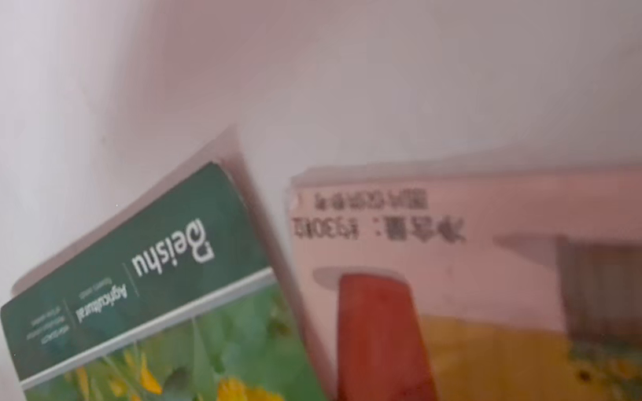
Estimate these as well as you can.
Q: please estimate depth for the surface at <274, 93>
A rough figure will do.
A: Roughly 11cm from the viewpoint.
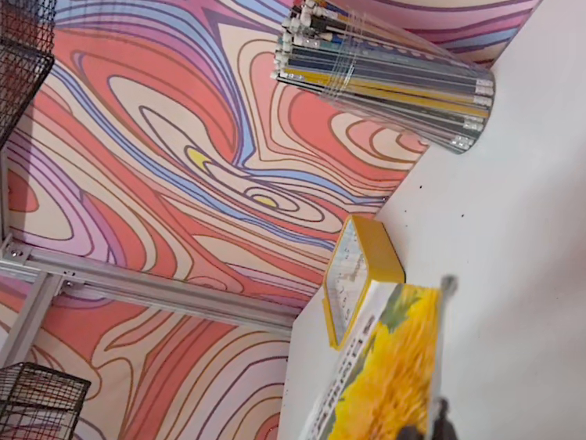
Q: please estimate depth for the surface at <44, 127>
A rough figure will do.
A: Roughly 73cm from the viewpoint.
